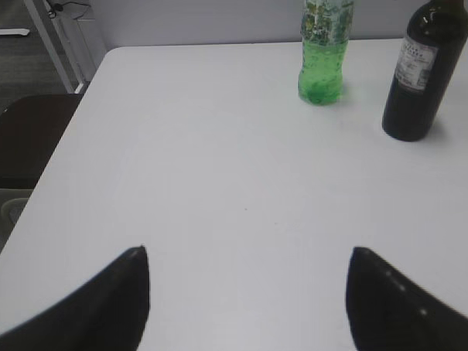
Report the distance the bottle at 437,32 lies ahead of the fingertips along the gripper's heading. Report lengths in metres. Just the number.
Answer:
0.306
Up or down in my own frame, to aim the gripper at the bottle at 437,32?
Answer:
up
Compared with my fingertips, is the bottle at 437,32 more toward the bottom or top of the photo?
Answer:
top
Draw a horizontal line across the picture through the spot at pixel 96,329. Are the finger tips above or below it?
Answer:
above
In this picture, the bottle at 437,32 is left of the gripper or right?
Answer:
right
